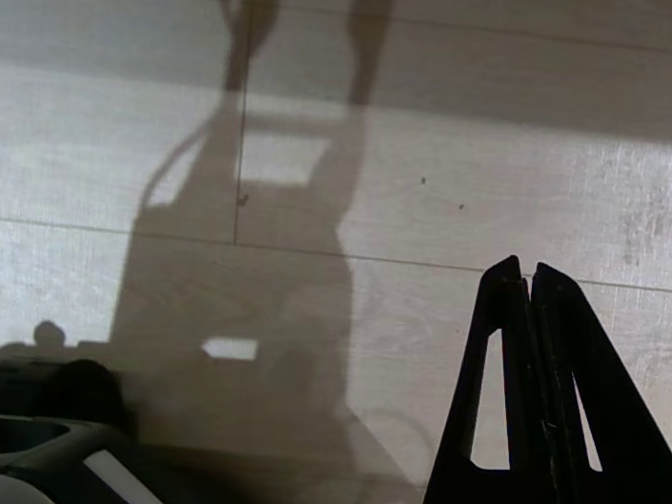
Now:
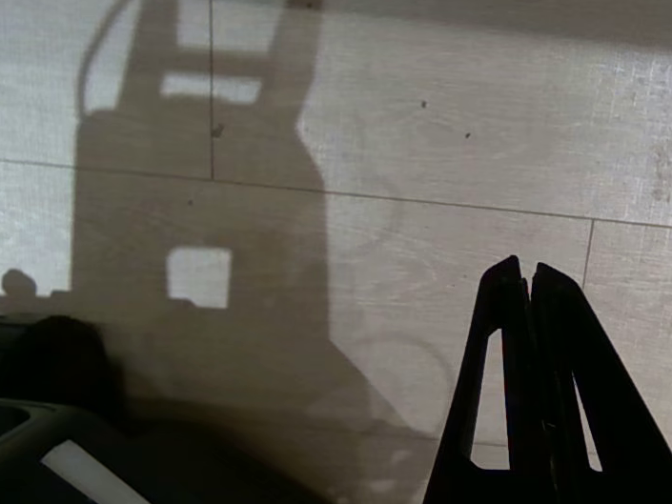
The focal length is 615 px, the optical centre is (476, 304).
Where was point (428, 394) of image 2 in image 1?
[422, 444]
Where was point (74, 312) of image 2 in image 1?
[99, 359]
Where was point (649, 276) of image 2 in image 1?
[623, 332]
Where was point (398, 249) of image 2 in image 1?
[398, 306]
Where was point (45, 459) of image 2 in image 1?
[86, 461]
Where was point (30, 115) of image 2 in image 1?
[79, 186]
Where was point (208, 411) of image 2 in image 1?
[213, 459]
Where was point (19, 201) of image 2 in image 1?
[59, 260]
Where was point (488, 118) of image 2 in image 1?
[479, 192]
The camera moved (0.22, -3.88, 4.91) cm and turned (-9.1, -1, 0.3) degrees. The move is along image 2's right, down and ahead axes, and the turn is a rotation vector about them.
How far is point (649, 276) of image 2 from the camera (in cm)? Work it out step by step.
In image 1: (623, 332)
Lens distortion: small
Corrected for the turn = (623, 332) rotated by (9.1, 1, -0.3) degrees = (635, 233)
Parallax in y = 233 - 276 = -43 px
Pixels from centre = 233 - 304 = -71 px
Depth = (focal length * move down - pixels from centre * move ahead) / parallax = (615 * (-3.88) - (-71) * 4.91) / (-43) = (-2386.2 - (-348.61)) / (-43) = -2037.59 / (-43) = 47.4 cm
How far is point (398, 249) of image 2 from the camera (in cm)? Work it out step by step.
In image 1: (398, 306)
Lens distortion: small
Corrected for the turn = (398, 306) rotated by (9.1, 1, -0.3) degrees = (408, 208)
Parallax in y = 208 - 249 = -41 px
Pixels from centre = 208 - 304 = -96 px
Depth = (focal length * move down - pixels from centre * move ahead) / parallax = (615 * (-3.88) - (-96) * 4.91) / (-41) = (-2386.2 - (-471.36)) / (-41) = -1914.84 / (-41) = 46.7 cm
